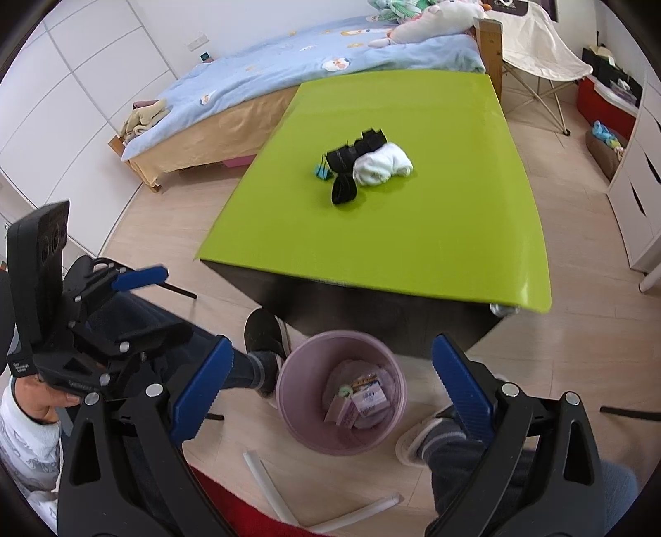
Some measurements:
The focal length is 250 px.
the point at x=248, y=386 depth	466 mm
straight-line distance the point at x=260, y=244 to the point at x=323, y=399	396 mm
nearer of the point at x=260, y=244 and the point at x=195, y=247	the point at x=260, y=244
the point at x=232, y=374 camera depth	407 mm
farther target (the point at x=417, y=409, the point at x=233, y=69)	the point at x=233, y=69
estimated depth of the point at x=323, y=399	522 mm
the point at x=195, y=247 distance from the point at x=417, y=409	1007 mm
